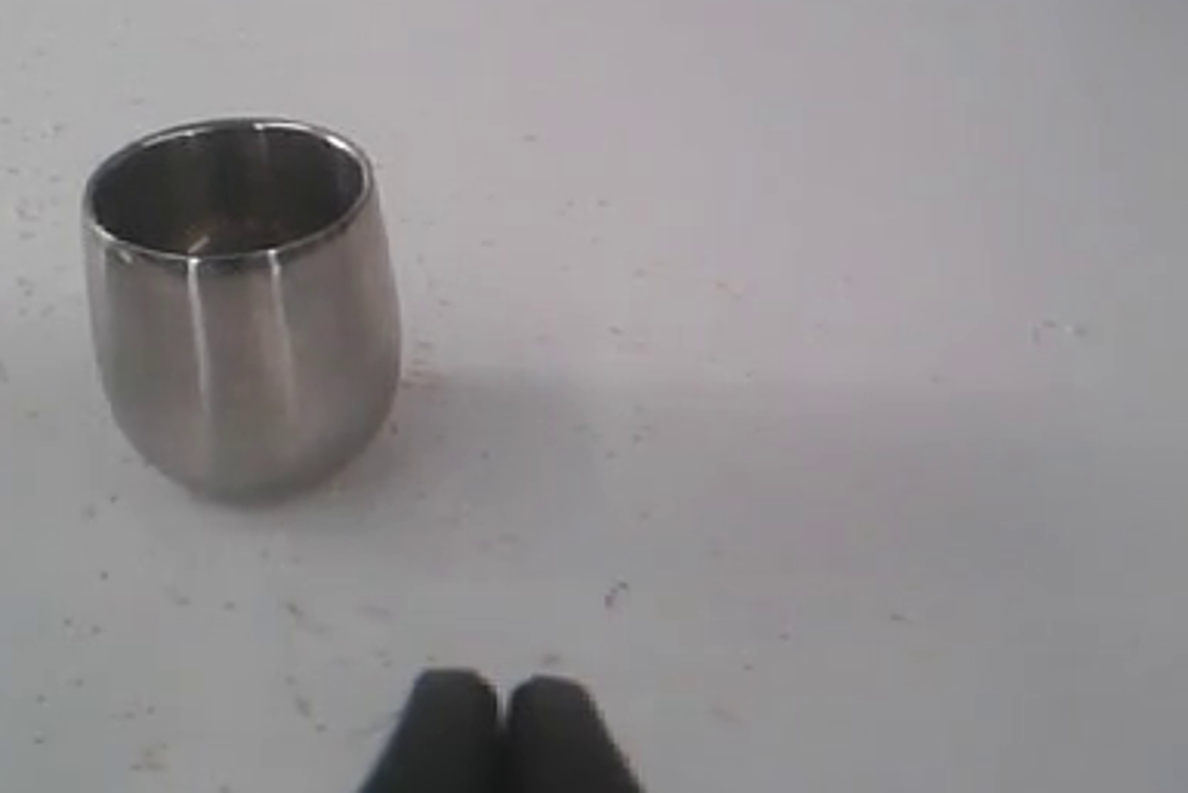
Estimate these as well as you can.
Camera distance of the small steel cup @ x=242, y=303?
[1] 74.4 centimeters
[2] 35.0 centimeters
2
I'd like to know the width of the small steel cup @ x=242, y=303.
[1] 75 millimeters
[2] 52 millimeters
1
